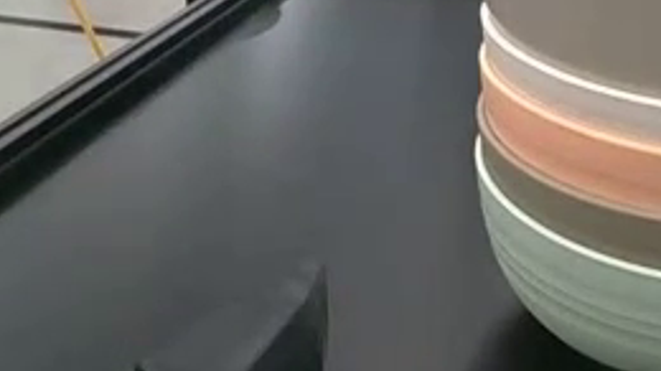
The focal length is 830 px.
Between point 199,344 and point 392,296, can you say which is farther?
point 392,296

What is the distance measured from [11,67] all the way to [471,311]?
9.806 ft

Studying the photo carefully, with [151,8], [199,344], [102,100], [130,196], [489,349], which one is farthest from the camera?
[151,8]

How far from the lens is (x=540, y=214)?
0.820 ft

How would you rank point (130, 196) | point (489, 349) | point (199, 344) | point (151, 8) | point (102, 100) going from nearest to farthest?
1. point (199, 344)
2. point (489, 349)
3. point (130, 196)
4. point (102, 100)
5. point (151, 8)

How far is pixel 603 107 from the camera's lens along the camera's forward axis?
0.708 ft

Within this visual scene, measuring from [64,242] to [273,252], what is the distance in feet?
0.325

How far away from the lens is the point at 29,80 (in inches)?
116.59

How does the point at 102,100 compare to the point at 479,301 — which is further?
the point at 102,100

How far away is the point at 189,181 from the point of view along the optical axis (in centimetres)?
44.9

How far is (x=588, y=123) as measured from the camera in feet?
0.732

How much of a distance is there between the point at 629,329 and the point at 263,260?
0.185 meters

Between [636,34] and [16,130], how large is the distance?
0.369 m

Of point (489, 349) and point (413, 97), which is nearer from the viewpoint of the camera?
point (489, 349)

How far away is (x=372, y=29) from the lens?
641 millimetres

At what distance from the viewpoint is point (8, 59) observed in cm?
312.8

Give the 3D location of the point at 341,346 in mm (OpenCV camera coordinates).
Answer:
(6, 64, 331)

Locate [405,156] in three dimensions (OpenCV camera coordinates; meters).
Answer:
(0.043, -0.017, 0.464)

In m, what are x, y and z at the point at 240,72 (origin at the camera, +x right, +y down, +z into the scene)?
(-0.059, -0.077, 0.572)

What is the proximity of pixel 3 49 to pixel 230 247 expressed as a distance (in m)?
3.079

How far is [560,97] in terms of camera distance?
0.738ft

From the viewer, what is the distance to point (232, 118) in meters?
0.514

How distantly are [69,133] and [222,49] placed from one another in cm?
15.0
